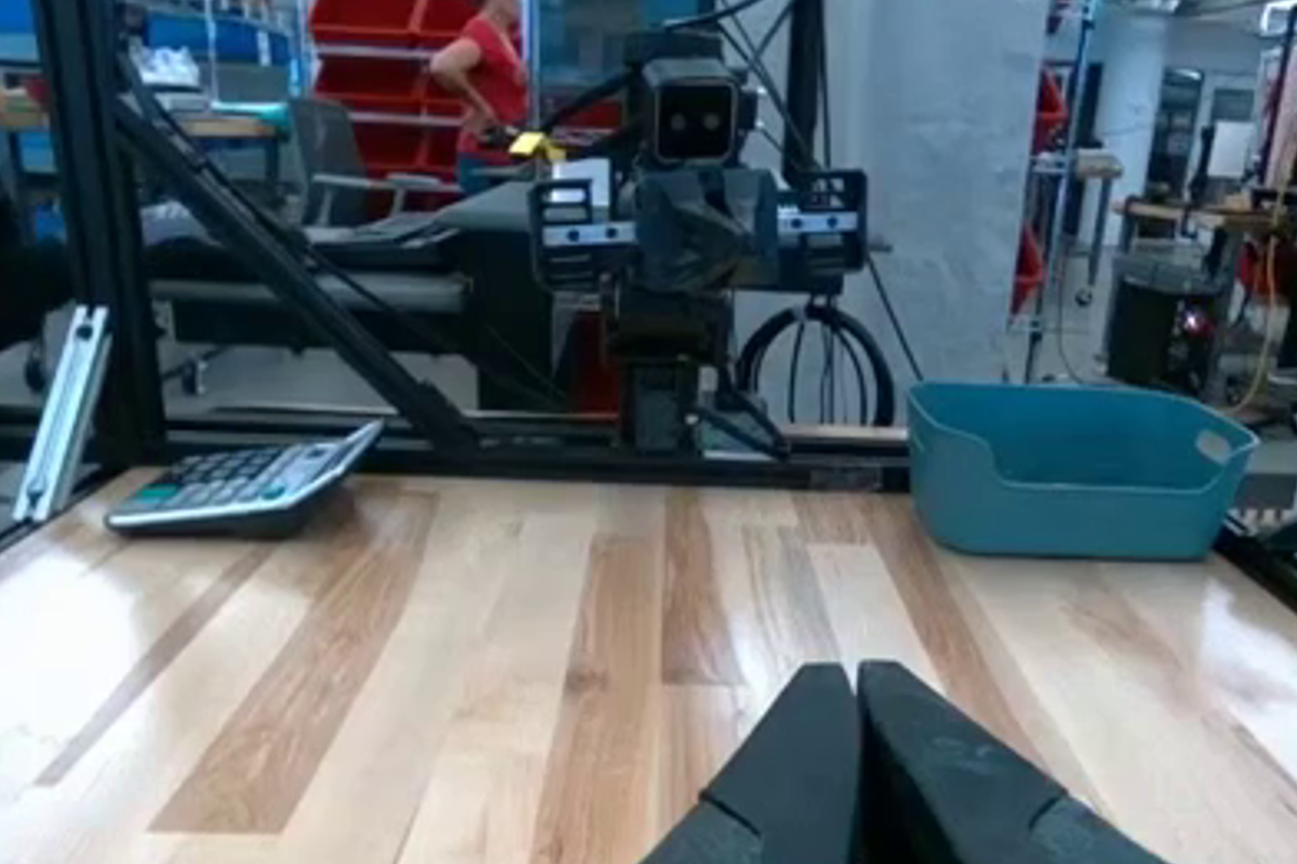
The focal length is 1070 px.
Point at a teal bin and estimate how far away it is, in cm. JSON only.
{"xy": [1067, 445], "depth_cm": 76.0}
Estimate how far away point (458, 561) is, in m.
0.609
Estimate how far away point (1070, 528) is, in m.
0.648
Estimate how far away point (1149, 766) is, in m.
0.444
